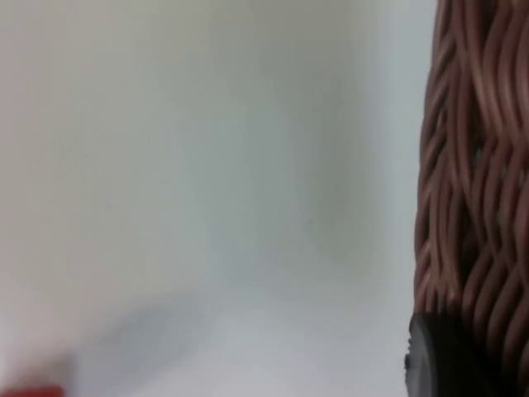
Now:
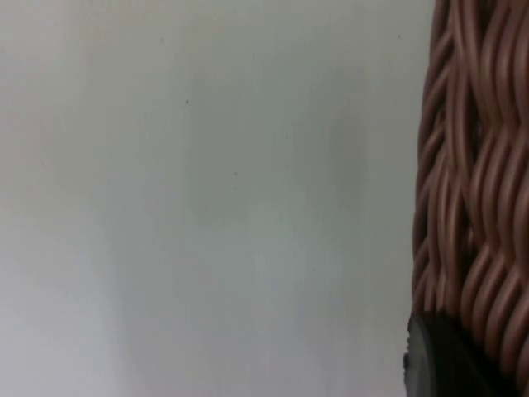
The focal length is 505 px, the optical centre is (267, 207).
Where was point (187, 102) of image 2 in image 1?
out of view
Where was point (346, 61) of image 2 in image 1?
[331, 367]
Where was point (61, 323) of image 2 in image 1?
out of view
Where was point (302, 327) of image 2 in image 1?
out of view
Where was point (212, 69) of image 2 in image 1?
out of view
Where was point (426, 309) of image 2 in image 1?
on the gripper
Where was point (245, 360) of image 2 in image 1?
out of view
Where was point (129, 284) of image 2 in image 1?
out of view
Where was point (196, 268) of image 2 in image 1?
out of view
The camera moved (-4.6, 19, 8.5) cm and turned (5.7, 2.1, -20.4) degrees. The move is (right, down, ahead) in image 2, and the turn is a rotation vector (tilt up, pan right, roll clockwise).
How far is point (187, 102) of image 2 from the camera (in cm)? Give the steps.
In image 1: out of view, so can't triangulate
Estimated depth ≈ 18.6 cm
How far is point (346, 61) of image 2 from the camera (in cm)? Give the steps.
In image 1: (331, 367)
Lens distortion: small
With the camera's turn undone = (331, 367) rotated by (-5.7, -2.1, 20.4) degrees = (244, 433)
Parallax in y = 433 − 61 = 372 px
Pixels from centre = 433 − 207 = 226 px
Depth = (focal length × move down − pixels from centre × move ahead) / parallax = (505 × 19 − 226 × 8.5) / 372 = (9595 − 1921) / 372 = 7674 / 372 = 20.6 cm
